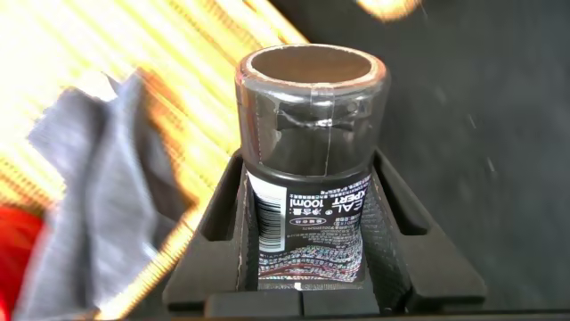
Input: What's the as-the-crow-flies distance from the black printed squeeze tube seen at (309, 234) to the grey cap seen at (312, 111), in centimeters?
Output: It comes to 4.6 centimeters.
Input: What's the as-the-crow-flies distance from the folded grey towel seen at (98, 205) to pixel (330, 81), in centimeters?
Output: It comes to 19.8 centimeters.
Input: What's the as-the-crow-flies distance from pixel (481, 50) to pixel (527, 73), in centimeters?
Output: It comes to 4.1 centimeters.
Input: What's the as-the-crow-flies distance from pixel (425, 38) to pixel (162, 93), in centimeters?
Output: It comes to 22.6 centimeters.
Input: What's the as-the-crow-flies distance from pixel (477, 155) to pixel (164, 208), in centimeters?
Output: It comes to 25.8 centimeters.
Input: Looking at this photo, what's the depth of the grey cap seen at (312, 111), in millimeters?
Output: Somewhere near 73 millimeters.
